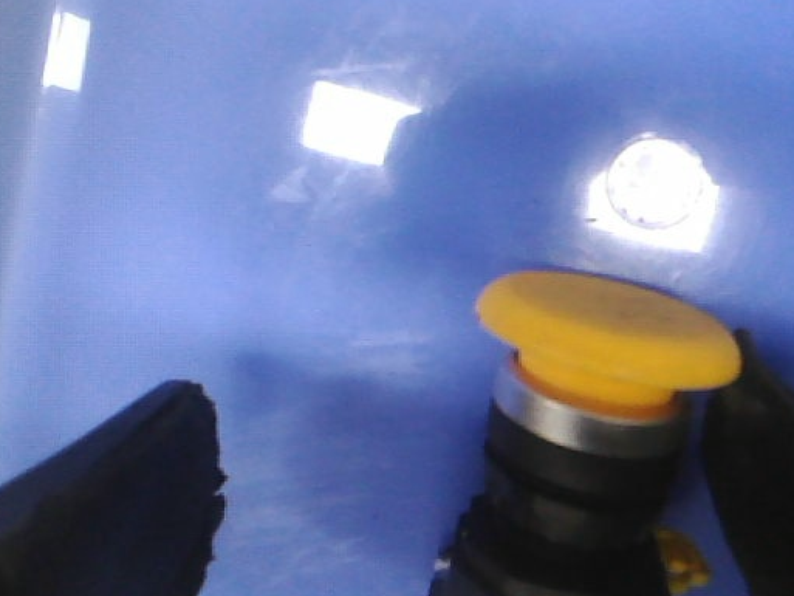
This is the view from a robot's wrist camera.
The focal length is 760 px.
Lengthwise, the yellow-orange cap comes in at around 0.035 m.
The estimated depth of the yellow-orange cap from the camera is 0.099 m.
